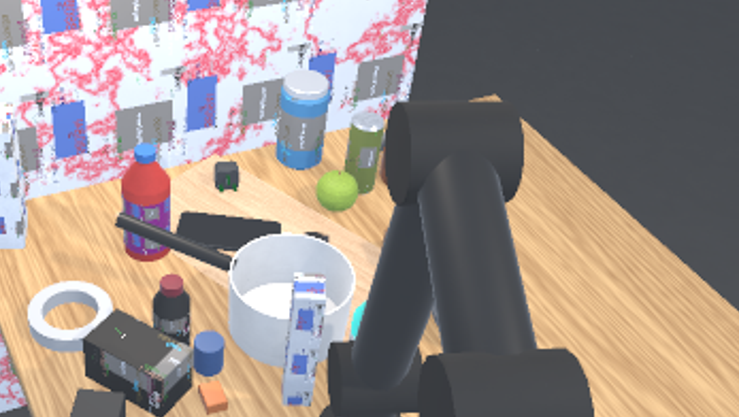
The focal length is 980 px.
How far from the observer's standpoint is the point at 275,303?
1384 millimetres

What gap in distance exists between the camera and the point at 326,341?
1.292 meters

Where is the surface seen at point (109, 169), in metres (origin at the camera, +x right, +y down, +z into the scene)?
(-0.514, -0.078, 1.895)

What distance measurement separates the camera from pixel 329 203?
153.7cm

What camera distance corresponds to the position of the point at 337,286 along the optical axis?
1379mm

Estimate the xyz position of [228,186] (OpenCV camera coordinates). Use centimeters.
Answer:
(-23.0, -3.6, 157.2)

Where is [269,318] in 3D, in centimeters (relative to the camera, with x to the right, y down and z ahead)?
(-13.0, 14.1, 124.0)

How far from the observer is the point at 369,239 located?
1.528 metres

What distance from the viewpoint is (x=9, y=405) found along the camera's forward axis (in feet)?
7.039

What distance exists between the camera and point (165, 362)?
3.871 ft

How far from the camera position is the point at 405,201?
815mm

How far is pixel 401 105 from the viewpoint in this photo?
2.681 ft
